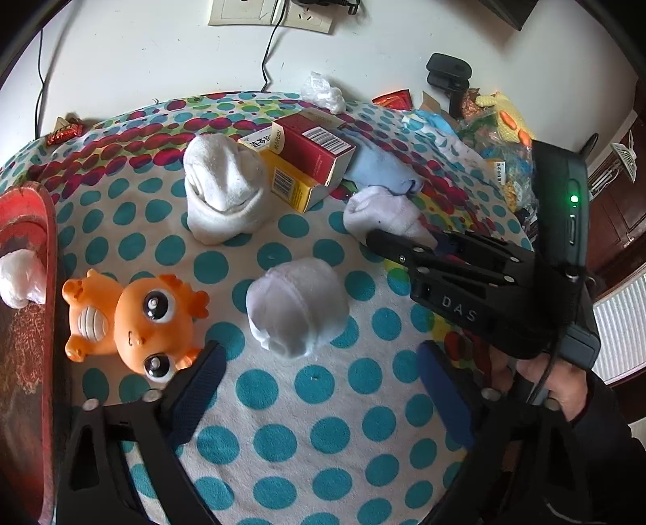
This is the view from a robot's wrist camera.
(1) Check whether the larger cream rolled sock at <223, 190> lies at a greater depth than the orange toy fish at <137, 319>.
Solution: yep
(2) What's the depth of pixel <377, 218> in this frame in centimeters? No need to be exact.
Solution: approx. 17 cm
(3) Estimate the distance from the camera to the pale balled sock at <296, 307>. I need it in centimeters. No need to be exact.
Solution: approx. 10 cm
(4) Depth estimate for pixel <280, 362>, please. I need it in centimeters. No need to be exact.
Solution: approx. 14 cm
